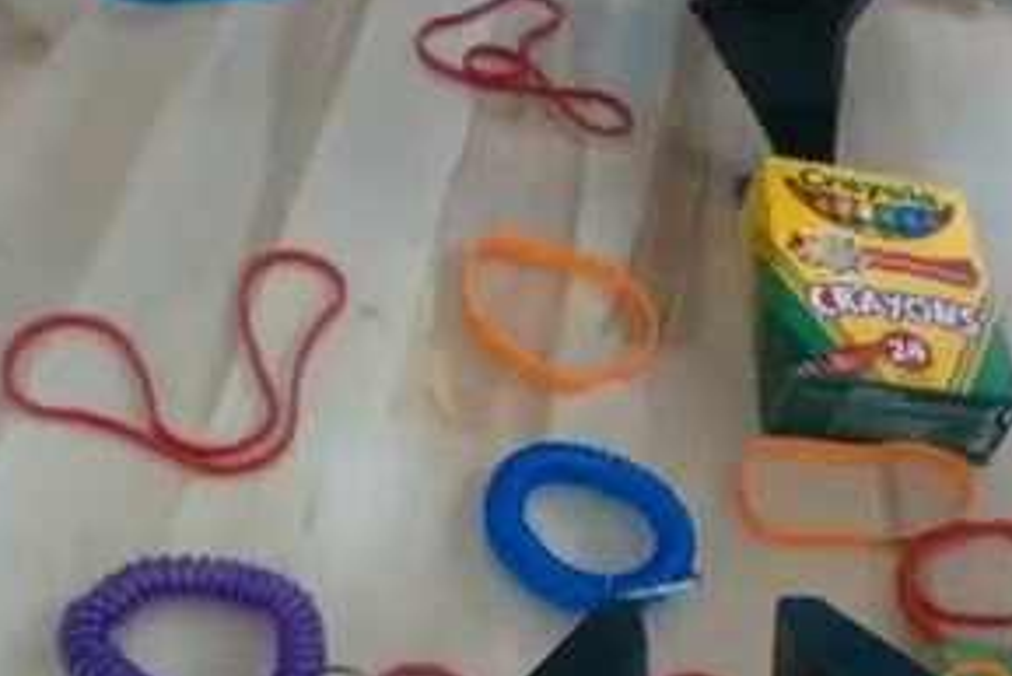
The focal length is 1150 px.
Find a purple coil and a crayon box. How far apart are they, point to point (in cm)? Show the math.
Purple coil: pixel (183, 579), depth ~ 25.9 cm
Crayon box: pixel (884, 352), depth ~ 31.8 cm
Difference in the image plane ~ 18.2 cm
Depth difference = 31.8 - 25.9 = 5.9 cm
Straight-line distance = sqrt(difference in the image plane**2 + depth difference**2) = sqrt(18.2**2 + 5.9**2) = 19.1 cm
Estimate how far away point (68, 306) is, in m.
0.304
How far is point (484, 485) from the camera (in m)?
0.300
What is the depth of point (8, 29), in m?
0.365
